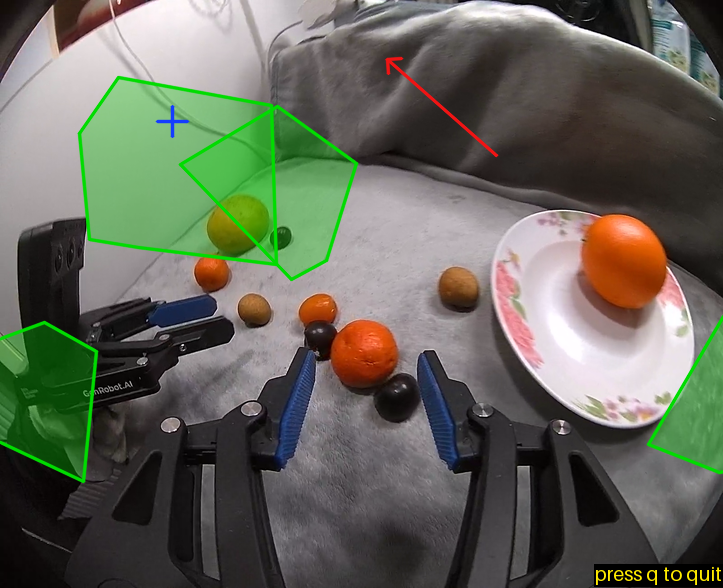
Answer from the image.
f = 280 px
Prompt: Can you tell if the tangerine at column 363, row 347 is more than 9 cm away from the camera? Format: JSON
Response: {"estimate": true}

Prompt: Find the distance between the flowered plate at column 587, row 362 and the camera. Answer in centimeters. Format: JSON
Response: {"estimate_cm": 13.1}

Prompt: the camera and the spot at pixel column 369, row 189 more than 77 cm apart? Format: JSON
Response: {"estimate": false}

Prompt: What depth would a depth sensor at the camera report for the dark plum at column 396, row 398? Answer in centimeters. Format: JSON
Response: {"estimate_cm": 13.8}

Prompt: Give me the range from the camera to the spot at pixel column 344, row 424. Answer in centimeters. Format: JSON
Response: {"estimate_cm": 14.9}

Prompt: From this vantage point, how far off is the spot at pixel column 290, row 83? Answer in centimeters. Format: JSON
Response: {"estimate_cm": 32.7}

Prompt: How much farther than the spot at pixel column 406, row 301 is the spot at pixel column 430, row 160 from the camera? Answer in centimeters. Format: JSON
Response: {"estimate_cm": 11.5}

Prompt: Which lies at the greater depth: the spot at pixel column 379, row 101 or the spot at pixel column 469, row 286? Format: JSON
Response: {"estimate": "spot at pixel column 379, row 101"}

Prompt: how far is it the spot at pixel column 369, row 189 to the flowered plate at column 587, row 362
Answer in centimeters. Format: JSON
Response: {"estimate_cm": 27.9}

